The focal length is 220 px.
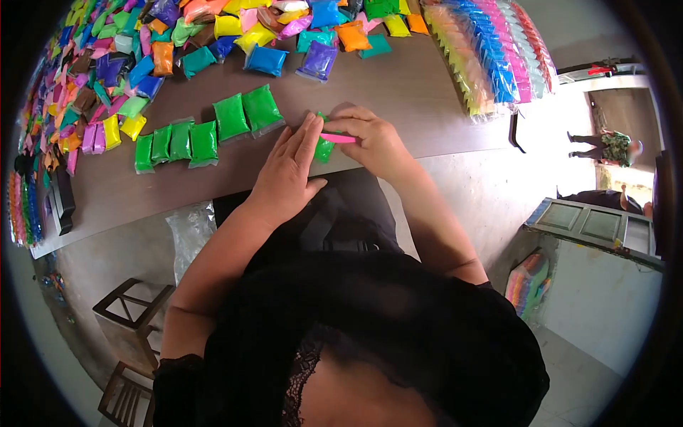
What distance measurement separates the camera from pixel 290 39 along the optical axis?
0.963 ft

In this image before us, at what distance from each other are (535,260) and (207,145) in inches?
81.61

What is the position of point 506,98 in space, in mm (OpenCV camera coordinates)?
(305, -197, 272)

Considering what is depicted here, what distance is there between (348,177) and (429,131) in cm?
18.8

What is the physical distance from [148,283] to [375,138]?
129.6 cm

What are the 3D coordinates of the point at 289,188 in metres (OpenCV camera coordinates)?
(-0.062, -0.023, 0.277)

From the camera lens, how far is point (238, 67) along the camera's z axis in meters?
0.289

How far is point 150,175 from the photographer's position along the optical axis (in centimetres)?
27.5

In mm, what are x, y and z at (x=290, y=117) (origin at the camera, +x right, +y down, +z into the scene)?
(-75, -142, 322)

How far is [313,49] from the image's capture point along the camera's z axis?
28.8cm

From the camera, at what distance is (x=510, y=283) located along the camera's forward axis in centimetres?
131.0

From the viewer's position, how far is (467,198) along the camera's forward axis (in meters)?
1.161

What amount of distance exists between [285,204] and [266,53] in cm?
25.3

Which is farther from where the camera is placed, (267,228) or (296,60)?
(296,60)

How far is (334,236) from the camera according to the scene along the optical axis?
326mm

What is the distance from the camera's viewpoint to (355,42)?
0.293 meters

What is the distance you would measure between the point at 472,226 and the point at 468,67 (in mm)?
1167

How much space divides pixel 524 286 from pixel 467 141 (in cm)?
163.6

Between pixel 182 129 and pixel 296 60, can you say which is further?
pixel 296 60

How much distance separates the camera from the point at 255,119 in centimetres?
30.6
